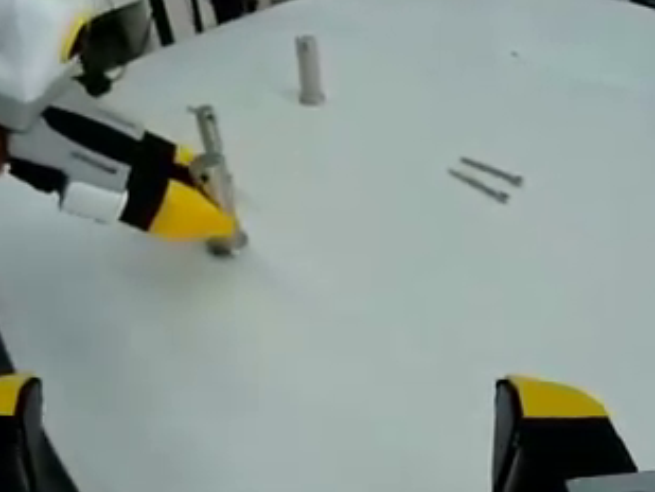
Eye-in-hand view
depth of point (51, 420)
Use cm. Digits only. 18.7
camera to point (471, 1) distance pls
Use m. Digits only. 0.700
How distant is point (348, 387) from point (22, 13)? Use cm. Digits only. 22.7
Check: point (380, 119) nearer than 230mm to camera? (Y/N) N
